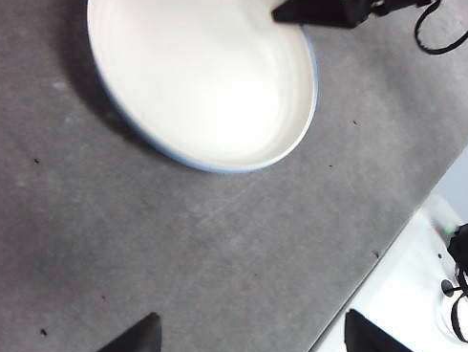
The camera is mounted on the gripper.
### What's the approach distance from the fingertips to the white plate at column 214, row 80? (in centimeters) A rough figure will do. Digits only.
31

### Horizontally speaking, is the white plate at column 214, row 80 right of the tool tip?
No.

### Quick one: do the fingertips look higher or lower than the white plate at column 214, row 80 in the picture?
Lower.

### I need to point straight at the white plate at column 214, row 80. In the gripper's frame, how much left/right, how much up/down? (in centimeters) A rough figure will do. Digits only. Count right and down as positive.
-4, -5

